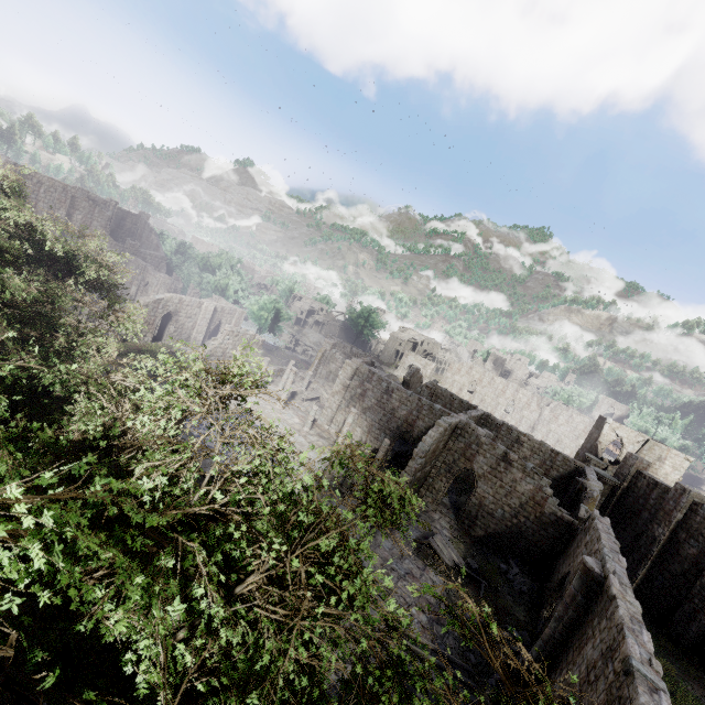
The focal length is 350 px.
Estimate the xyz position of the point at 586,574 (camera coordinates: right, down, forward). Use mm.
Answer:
(8918, 8457, 13430)

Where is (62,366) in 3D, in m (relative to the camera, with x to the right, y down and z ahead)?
(-5.70, 0.27, 6.93)

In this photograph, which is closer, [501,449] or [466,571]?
[466,571]

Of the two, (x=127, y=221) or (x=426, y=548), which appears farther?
(x=127, y=221)

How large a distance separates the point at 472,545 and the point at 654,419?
81233mm

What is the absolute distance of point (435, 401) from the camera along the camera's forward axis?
36969mm

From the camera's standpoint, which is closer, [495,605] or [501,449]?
[495,605]

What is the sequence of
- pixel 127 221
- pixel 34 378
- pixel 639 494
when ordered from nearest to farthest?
pixel 34 378 < pixel 639 494 < pixel 127 221

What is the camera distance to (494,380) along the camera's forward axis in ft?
234

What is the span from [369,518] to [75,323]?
11081 millimetres

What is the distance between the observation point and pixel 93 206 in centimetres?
4600

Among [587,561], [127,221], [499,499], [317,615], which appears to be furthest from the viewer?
[127,221]

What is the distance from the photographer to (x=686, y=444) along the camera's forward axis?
64188 millimetres

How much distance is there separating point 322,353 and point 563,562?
30819 millimetres

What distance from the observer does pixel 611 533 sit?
55.0 feet

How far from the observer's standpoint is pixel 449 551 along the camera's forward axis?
21.1 meters

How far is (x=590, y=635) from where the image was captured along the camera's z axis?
1167 cm

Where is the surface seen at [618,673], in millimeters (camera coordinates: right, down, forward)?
(6727, 8120, 8914)

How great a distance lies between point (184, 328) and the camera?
41375mm

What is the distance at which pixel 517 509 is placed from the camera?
77.8ft

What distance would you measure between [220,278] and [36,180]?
892 inches

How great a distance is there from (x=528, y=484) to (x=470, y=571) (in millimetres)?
6801

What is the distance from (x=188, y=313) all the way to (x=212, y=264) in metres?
26.6
